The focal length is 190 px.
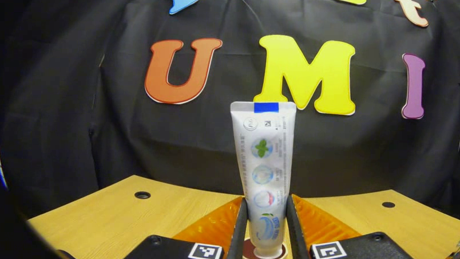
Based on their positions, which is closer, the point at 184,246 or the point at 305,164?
the point at 184,246

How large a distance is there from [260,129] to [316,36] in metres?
0.58

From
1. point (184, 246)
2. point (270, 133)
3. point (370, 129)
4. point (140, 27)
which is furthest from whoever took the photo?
point (140, 27)

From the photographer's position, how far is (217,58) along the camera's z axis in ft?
1.84

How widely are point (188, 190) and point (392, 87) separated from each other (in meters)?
0.80

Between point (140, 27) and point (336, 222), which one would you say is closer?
point (336, 222)

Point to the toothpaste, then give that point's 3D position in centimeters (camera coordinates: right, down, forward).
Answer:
(265, 175), at (2.2, 3.4, 11.5)

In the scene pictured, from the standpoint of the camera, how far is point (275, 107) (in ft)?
0.34

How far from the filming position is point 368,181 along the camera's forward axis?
49.4cm

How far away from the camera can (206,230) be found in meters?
0.10

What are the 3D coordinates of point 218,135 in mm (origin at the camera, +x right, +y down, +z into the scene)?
(-35, 21, 558)

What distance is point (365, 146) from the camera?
0.47 m

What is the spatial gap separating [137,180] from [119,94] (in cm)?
36.4

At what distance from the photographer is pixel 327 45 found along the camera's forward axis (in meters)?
0.47

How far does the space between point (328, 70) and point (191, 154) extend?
0.53 metres

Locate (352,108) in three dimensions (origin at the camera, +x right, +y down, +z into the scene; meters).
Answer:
(0.370, -0.070, 0.466)

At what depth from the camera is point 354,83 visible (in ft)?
1.51

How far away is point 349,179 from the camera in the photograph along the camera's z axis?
49.6cm
